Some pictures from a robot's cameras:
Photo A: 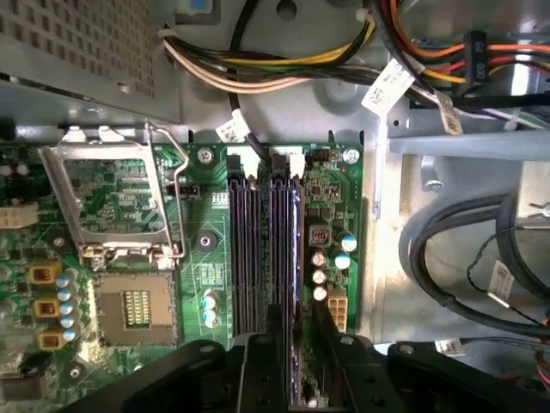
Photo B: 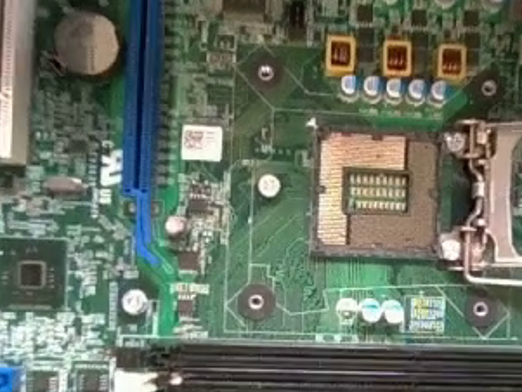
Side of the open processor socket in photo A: left.
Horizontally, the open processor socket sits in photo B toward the right.
